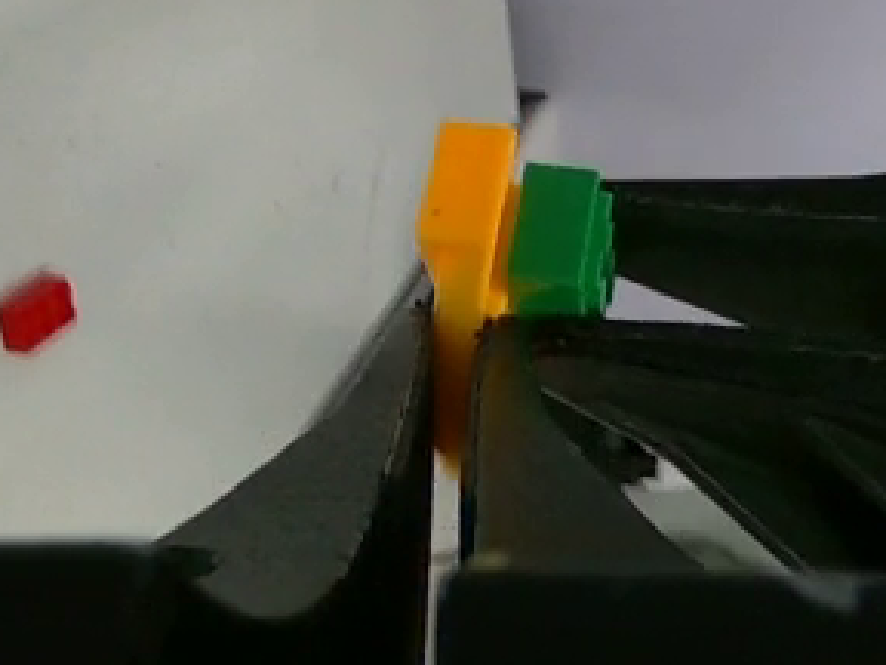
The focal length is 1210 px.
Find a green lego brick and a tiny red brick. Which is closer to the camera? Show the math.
Green lego brick: at (561, 238), depth ≈ 14.8 cm
Tiny red brick: at (38, 312), depth ≈ 37.0 cm
Compare the depths: 14.8 < 37.0
Closer to the camera: green lego brick
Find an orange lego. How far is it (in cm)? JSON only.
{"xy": [466, 232], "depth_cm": 14.2}
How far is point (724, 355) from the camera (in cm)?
15.1
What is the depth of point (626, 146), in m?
0.892
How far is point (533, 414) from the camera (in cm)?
10.8
